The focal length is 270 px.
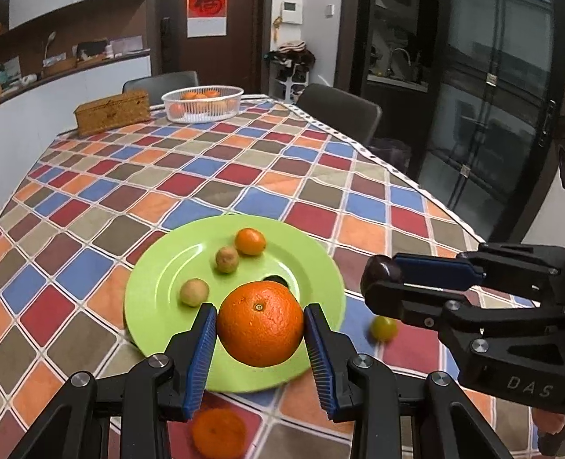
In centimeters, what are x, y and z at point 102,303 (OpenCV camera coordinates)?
(-19.2, 7.8, 23.6)

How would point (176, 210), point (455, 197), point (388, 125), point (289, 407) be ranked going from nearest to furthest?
point (289, 407) → point (176, 210) → point (455, 197) → point (388, 125)

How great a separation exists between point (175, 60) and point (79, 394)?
2393 millimetres

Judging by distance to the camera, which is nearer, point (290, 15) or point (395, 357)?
point (395, 357)

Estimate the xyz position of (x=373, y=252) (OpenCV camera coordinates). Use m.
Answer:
(0.119, 0.029, 0.340)

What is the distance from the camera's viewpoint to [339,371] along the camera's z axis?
76 mm

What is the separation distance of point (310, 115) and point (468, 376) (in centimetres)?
85.9

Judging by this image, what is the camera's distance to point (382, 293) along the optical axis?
125 mm

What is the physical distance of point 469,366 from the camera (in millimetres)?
70

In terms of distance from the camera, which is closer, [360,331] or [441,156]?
[360,331]

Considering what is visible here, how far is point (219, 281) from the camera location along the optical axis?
0.274 metres

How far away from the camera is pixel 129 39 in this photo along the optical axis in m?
1.336

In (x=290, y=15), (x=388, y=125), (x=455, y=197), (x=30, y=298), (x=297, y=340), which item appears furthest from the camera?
(x=388, y=125)

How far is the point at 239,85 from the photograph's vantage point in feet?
7.108

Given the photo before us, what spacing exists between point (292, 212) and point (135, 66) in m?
1.714

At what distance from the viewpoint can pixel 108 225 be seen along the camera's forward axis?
0.334 metres

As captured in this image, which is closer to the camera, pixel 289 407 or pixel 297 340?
pixel 297 340

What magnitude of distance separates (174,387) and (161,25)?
7.918 ft

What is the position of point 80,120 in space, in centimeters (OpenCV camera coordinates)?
(-61.7, -35.4, 62.0)

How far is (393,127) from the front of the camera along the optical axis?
7.221 ft

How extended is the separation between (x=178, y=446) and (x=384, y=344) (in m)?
0.206

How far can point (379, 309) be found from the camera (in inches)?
5.03

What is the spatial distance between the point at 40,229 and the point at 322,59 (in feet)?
6.898
